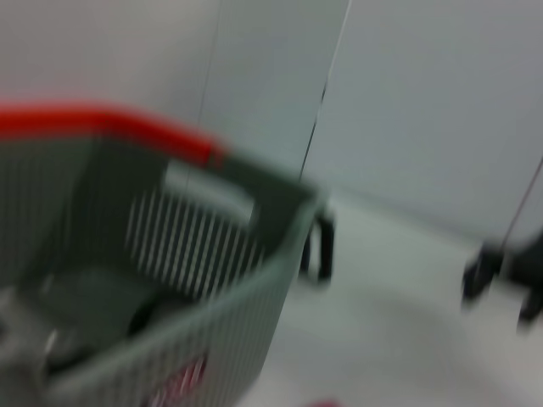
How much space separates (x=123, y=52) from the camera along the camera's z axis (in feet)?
1.672

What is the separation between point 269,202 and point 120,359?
9.41 inches

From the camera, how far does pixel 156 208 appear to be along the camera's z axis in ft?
1.697

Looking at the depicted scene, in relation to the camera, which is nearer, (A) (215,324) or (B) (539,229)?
(A) (215,324)

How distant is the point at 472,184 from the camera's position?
905mm

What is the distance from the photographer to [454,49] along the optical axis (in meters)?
0.851

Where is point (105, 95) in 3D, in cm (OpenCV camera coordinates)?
(-15.8, -11.1, 51.4)

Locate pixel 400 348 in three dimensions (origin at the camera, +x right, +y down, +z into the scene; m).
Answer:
(0.140, 0.147, 0.541)

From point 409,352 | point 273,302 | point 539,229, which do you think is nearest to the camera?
point 273,302

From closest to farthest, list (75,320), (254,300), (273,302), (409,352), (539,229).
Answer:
(254,300)
(273,302)
(75,320)
(409,352)
(539,229)

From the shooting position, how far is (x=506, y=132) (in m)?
0.855

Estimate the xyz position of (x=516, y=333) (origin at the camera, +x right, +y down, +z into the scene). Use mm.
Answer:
(295, 150, 615)

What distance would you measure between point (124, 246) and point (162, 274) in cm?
5.1

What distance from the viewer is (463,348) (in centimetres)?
56.4

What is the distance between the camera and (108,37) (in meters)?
0.485

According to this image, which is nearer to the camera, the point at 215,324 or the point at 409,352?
the point at 215,324

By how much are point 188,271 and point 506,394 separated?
0.333 meters

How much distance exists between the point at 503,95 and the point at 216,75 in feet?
1.578

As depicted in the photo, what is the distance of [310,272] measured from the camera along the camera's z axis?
643mm

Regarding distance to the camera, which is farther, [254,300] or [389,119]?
[389,119]

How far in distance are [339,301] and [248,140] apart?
12.41 inches

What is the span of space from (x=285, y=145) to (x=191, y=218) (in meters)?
0.457

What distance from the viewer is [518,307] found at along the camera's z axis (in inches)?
26.62
